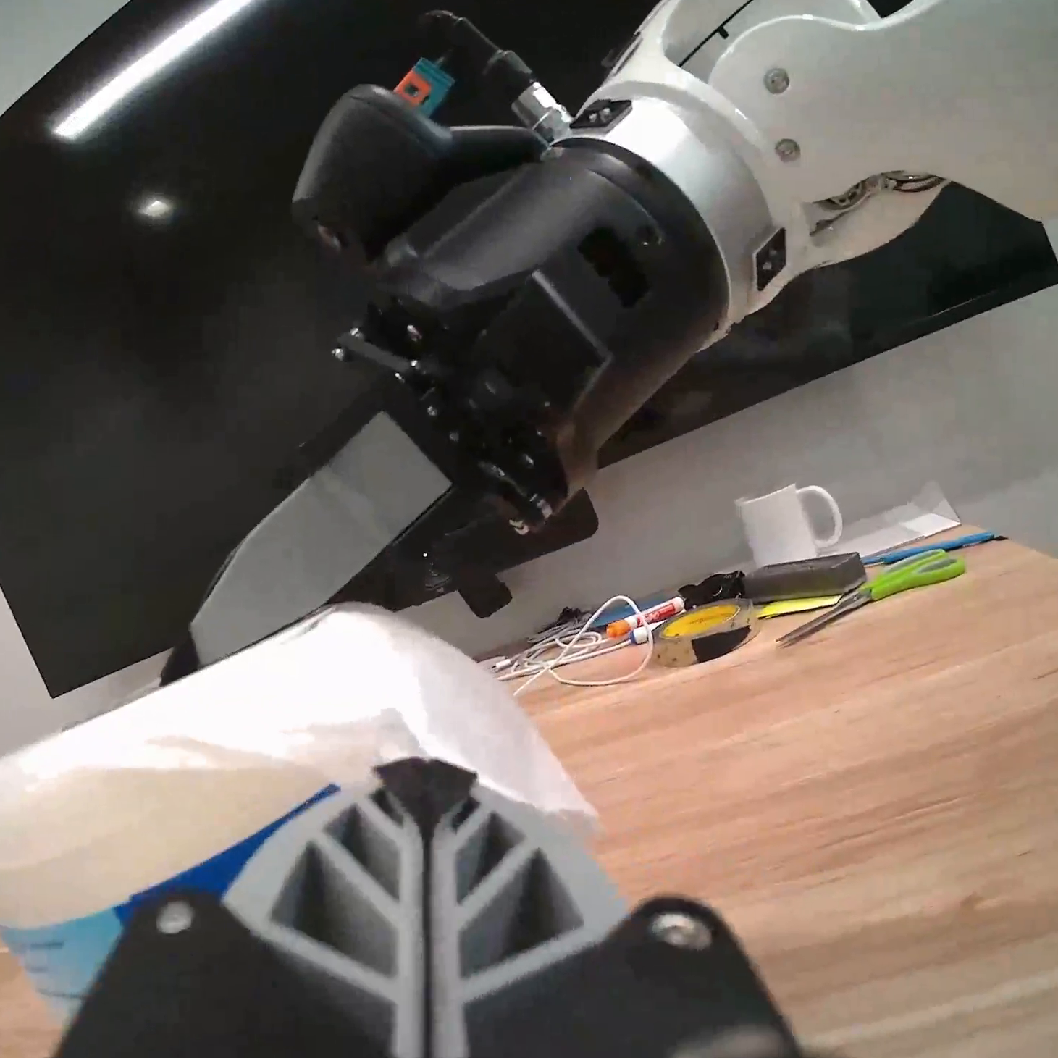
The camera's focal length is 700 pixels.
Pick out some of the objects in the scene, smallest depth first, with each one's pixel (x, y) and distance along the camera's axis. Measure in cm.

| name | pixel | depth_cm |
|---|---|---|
| green scissors | [922, 570] | 61.5 |
| yellow tape roll | [707, 633] | 67.7 |
| white mug | [778, 528] | 83.9 |
| white cable | [583, 642] | 92.6 |

